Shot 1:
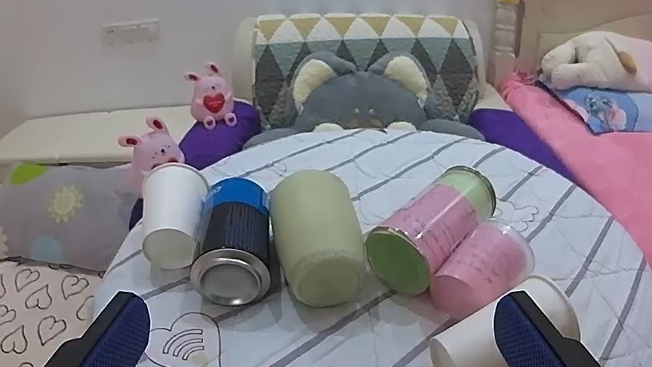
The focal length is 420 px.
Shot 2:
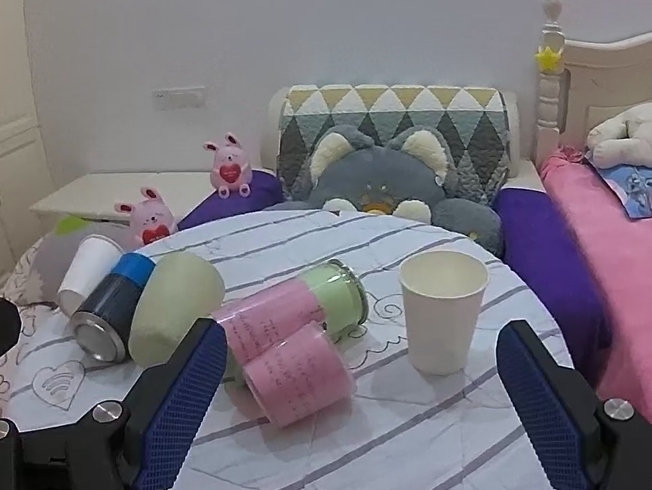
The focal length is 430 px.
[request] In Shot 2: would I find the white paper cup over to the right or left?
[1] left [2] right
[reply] [2] right
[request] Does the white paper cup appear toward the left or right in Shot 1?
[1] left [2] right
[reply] [1] left
